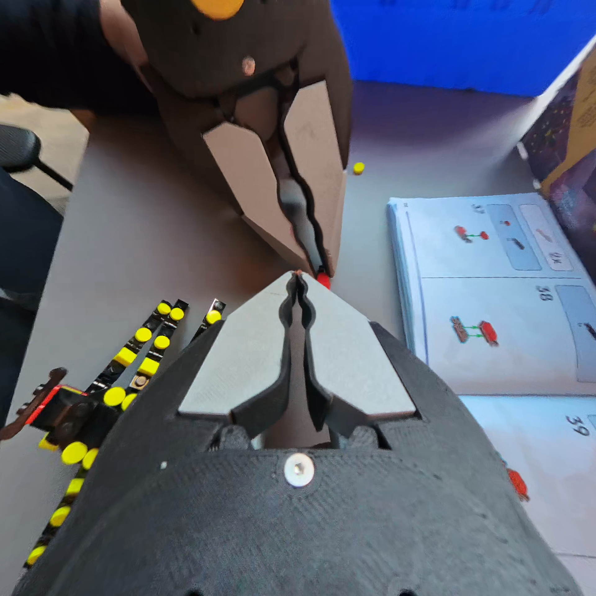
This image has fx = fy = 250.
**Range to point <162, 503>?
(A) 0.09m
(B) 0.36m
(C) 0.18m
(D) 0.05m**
D

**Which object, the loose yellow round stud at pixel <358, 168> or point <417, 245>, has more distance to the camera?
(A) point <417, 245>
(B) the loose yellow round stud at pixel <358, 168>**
B

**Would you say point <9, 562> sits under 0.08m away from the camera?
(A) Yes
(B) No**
B

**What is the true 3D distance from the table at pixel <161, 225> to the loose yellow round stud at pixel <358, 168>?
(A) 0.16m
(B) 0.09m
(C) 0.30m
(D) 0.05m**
A

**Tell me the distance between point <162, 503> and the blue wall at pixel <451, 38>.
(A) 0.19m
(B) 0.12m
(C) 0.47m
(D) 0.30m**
D

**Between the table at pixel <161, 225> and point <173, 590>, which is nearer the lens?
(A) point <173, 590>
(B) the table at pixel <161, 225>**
A

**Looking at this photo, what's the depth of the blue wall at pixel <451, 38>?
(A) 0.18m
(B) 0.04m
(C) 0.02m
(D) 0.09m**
A

